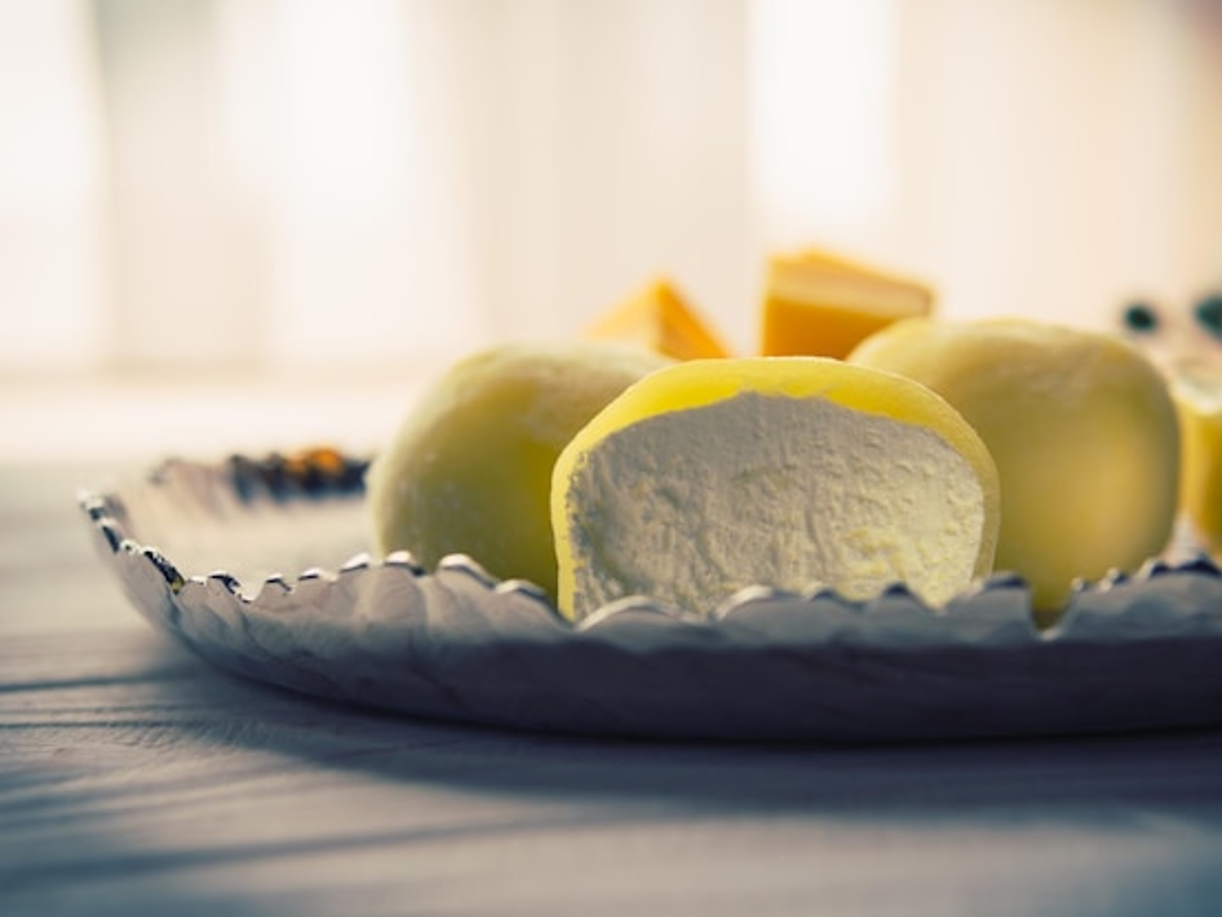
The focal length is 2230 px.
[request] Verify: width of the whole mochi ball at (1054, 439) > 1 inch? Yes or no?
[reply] Yes
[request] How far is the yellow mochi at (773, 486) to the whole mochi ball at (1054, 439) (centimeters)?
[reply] About 6.3 centimeters
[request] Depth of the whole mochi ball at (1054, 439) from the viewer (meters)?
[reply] About 0.294 meters
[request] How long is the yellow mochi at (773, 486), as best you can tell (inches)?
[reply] About 1.9 inches
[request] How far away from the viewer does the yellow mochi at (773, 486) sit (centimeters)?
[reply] About 24.5 centimeters
